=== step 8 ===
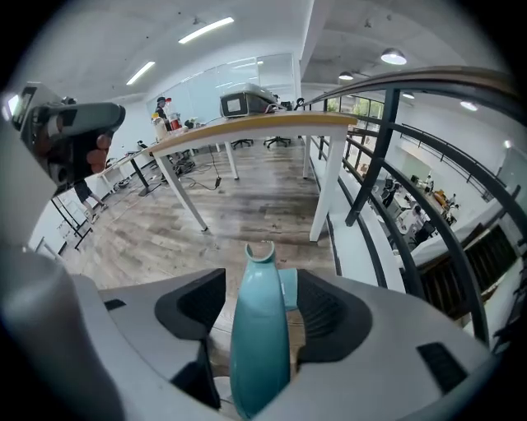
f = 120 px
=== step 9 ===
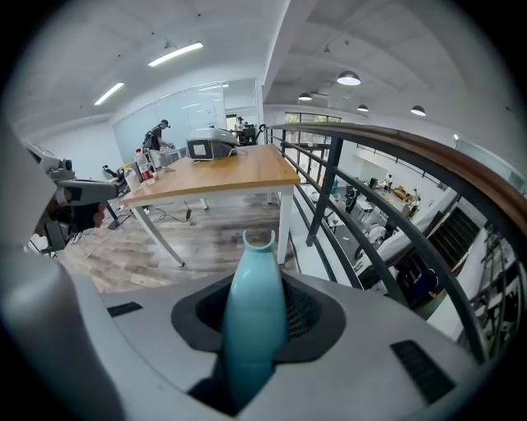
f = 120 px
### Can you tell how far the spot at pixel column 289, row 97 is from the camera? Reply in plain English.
About 4.30 metres.

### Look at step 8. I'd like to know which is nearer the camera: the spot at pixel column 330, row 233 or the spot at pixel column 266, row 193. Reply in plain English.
The spot at pixel column 330, row 233 sits closer.

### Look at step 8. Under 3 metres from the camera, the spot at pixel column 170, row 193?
yes

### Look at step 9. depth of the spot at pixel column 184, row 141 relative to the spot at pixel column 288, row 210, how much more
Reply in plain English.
2.47 metres behind.

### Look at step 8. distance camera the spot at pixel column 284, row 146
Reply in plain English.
2.52 metres from the camera.

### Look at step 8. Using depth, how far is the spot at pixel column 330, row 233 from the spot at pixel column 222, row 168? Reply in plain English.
Best guess: 1.91 metres.

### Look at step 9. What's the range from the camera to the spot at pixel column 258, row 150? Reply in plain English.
I'd say 1.01 metres.

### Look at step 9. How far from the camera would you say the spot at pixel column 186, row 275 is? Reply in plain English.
Depth: 0.91 metres.

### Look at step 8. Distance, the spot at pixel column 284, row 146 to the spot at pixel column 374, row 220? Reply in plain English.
About 2.31 metres, straight-line.

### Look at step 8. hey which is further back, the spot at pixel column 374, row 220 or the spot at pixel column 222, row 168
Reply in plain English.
the spot at pixel column 222, row 168

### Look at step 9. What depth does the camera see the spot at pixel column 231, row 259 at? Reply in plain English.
Around 1.04 metres.

